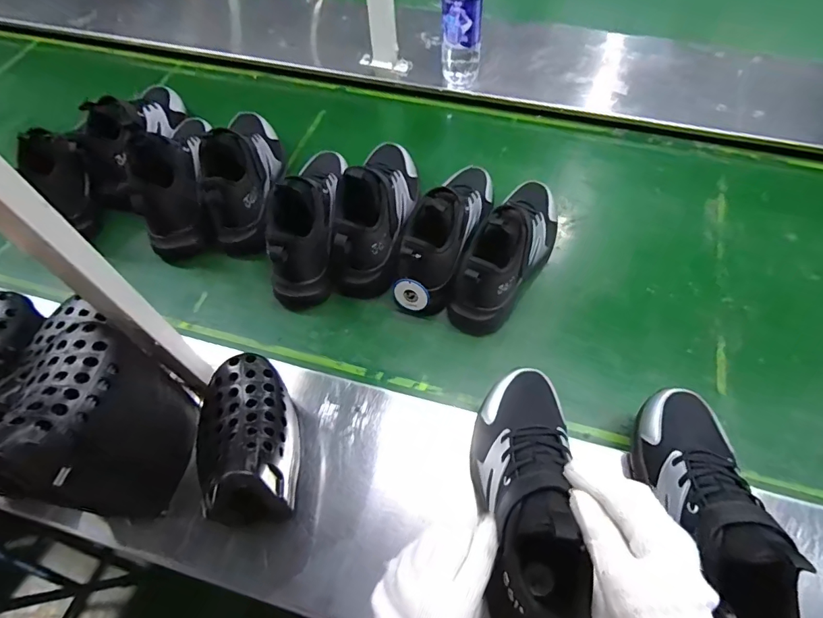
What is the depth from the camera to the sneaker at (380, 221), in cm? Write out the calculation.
Edges: (393, 143), (346, 296)
Actual size parallel to the image plane ≈ 22.0 cm
Size in the image = √((393 - 346)² + (296 - 143)²) = 160 px
Focal length ≈ 440 px
Distance = focal length · actual size / size in the image = 440 · 22.0 / 160 = 60.5 cm
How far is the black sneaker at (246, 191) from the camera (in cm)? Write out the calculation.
Edges: (239, 112), (246, 255)
Actual size parallel to the image plane ≈ 20.7 cm
Size in the image = √((246 - 239)² + (255 - 112)²) = 143 px
Distance = focal length · actual size / size in the image = 440 · 20.7 / 143 = 63.7 cm
